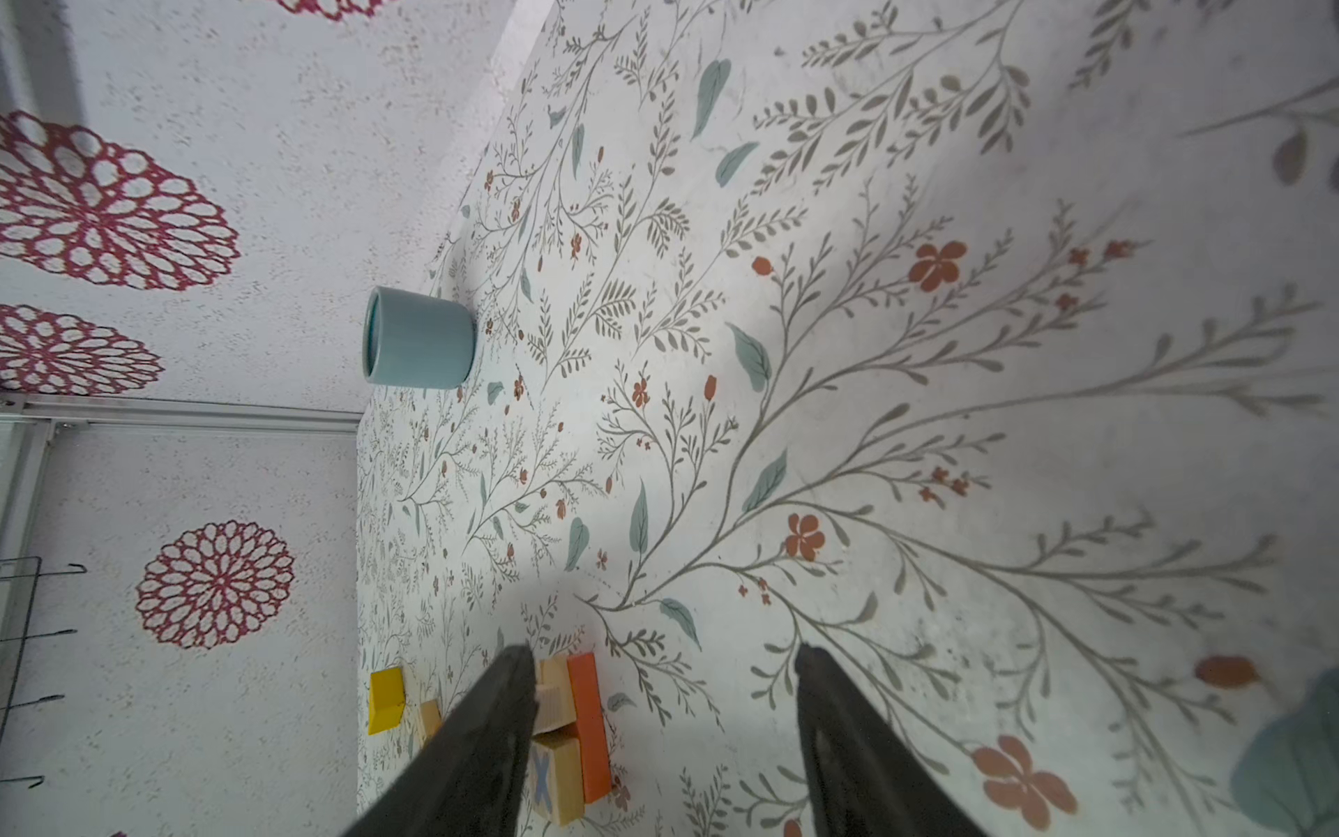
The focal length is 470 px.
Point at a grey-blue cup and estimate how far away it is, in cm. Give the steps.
Location: (415, 329)
Edge pixels: (412, 387), (425, 295)
Size in pixels = √((425 - 412)² + (387 - 295)²) = 93 px
Actual size ≈ 7.4 cm
Depth = focal length × actual size / size in pixels = 470 × 7.4 / 93 = 37.4 cm
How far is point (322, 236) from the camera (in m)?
0.53
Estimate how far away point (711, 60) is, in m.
0.21
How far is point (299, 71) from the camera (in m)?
0.39
